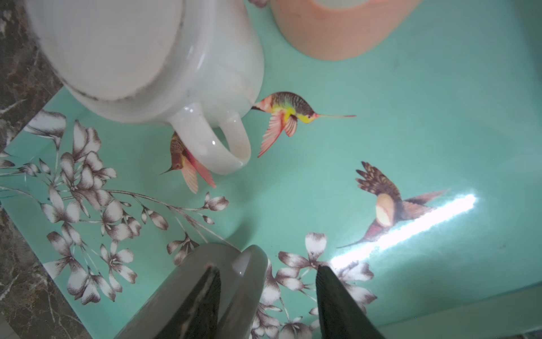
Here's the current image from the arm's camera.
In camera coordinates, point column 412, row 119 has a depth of 5 inches.
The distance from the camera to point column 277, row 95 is 5 inches.
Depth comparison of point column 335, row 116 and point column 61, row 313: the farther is point column 61, row 313.
